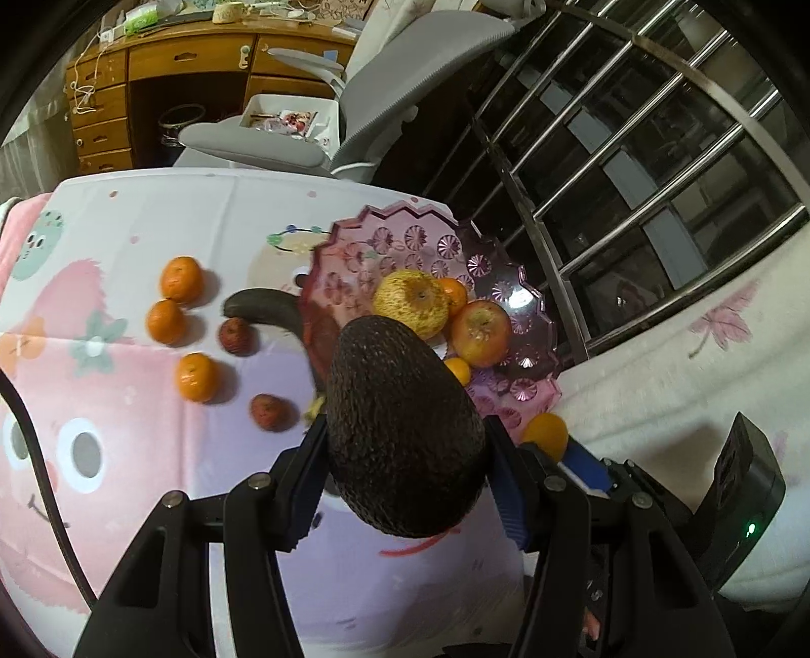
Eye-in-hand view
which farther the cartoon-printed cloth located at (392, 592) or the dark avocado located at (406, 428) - the cartoon-printed cloth
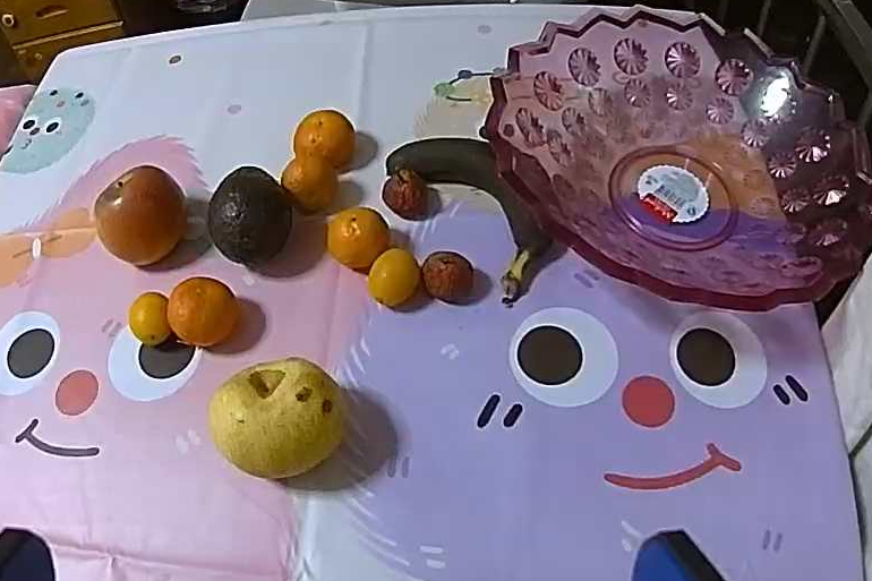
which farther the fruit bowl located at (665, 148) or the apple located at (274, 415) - the fruit bowl
